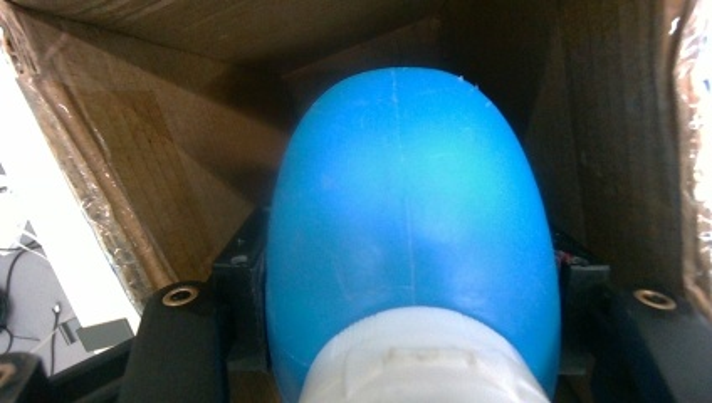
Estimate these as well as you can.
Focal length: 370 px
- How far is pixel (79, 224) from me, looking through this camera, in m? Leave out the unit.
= 0.264
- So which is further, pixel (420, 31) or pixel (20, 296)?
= pixel (20, 296)
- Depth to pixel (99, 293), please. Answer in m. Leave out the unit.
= 0.279
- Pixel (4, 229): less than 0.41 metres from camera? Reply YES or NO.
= NO
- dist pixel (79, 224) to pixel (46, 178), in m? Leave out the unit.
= 0.038
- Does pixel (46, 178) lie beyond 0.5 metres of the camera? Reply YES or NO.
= NO
